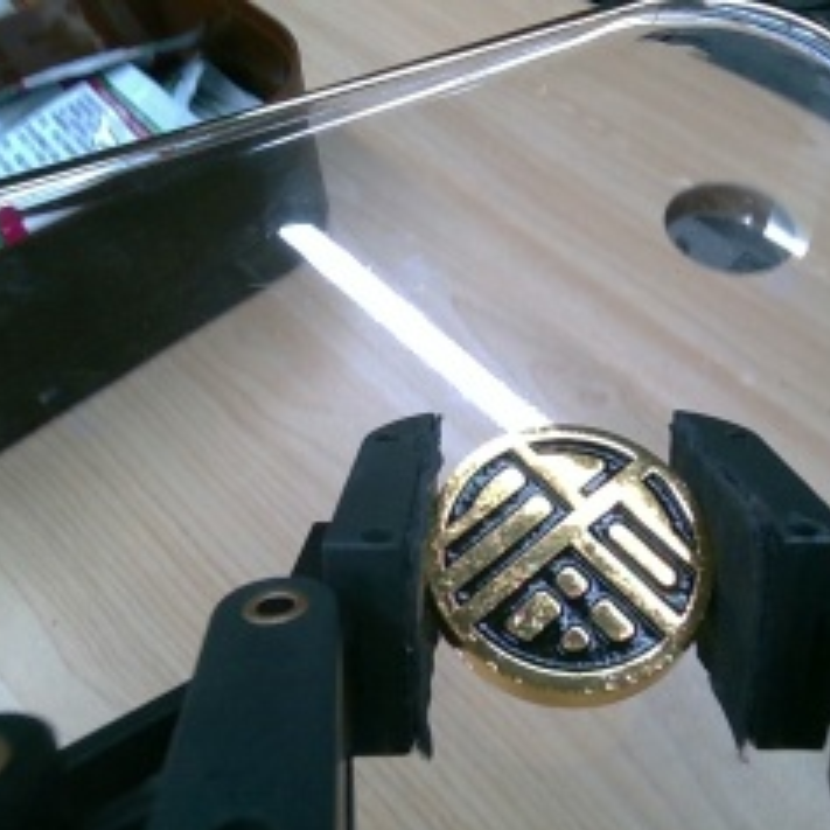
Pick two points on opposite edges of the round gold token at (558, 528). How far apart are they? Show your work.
Real size ~ 3.3 cm
Edges: (538, 428), (593, 703)
Apparent size = sqrt((593 - 538)**2 + (703 - 428)**2) = 280 px
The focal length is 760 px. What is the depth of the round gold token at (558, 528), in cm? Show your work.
Distance from the camera = focal length * real size / apparent size = 760 * 3.3 / 280 = 9.0 cm
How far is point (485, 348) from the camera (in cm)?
25.9
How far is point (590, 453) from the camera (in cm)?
9.4
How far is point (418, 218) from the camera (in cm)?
29.2
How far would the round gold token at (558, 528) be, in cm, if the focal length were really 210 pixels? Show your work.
Distance from the camera = focal length * real size / apparent size = 210 * 3.3 / 280 = 2.5 cm
